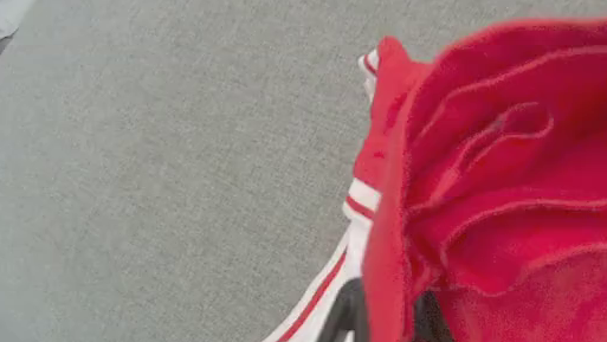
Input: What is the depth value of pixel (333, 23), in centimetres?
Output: 30.2
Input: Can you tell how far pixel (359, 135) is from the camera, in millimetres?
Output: 259
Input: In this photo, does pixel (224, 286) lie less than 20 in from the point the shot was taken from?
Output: Yes
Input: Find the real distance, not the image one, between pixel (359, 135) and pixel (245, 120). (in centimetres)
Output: 7.2
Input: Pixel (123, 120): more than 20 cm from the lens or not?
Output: Yes
